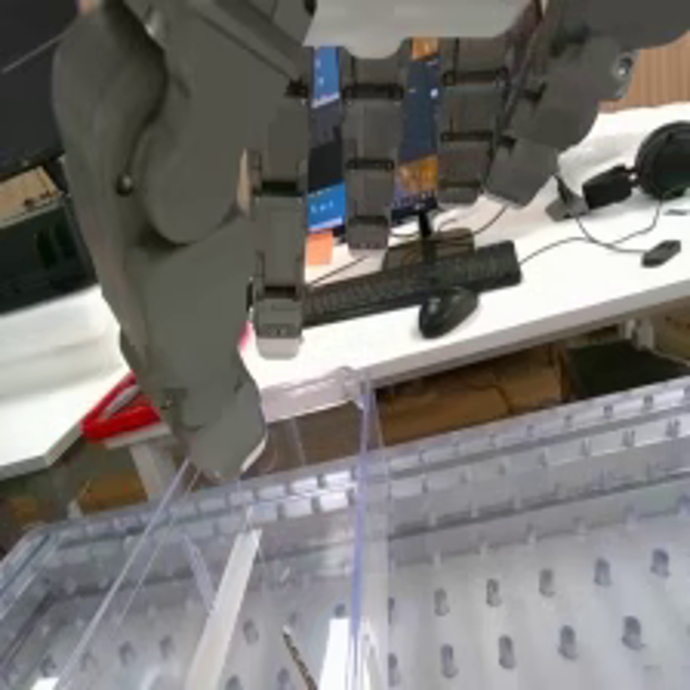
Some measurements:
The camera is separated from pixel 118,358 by 910 millimeters.
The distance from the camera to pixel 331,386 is 259 millimeters.
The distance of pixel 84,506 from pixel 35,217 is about 510 millimeters.
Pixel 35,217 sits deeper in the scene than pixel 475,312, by 249 millimeters.
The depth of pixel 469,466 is 272 millimeters.
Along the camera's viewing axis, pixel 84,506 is 654 millimeters out.
